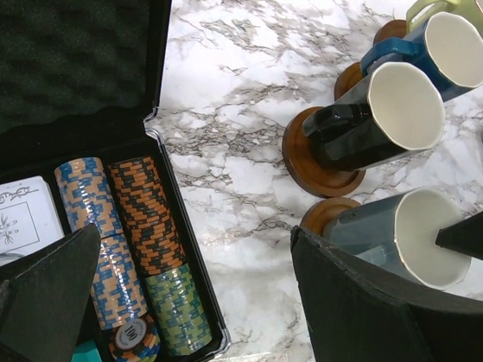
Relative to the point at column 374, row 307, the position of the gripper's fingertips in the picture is higher.
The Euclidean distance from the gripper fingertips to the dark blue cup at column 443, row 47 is 335 millimetres.
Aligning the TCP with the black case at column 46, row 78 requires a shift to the left.
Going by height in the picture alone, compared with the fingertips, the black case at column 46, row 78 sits higher.
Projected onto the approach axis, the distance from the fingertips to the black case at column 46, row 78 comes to 133 millimetres.
